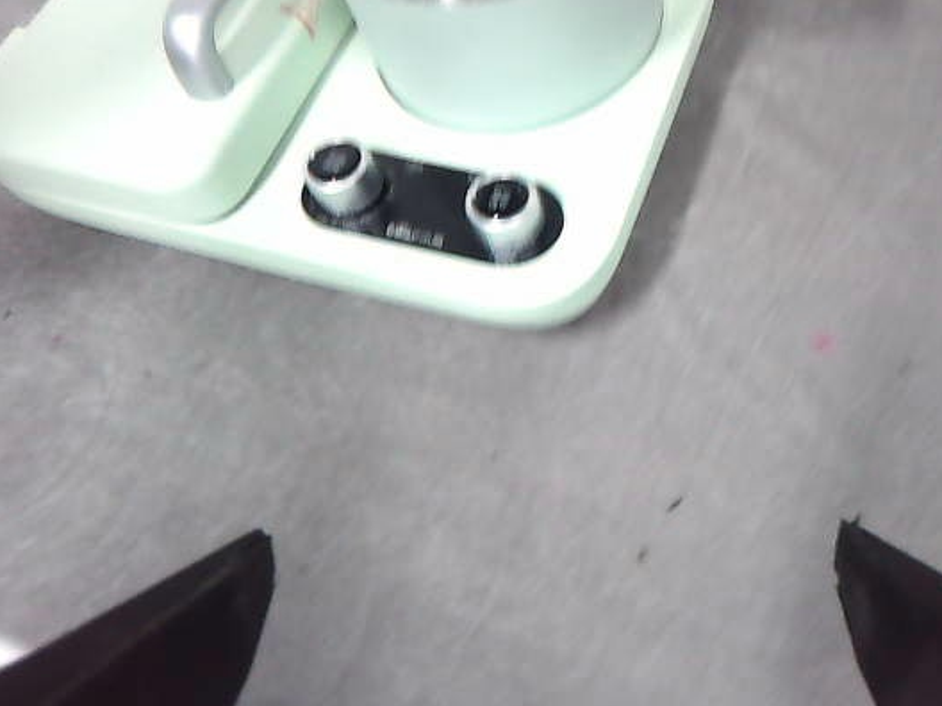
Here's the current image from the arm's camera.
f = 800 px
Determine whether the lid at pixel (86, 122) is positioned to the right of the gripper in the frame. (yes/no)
no

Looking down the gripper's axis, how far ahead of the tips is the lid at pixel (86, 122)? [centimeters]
Still 31.1 cm.

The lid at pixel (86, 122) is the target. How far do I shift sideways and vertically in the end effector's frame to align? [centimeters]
Move 23.0 cm left and 3.8 cm up.

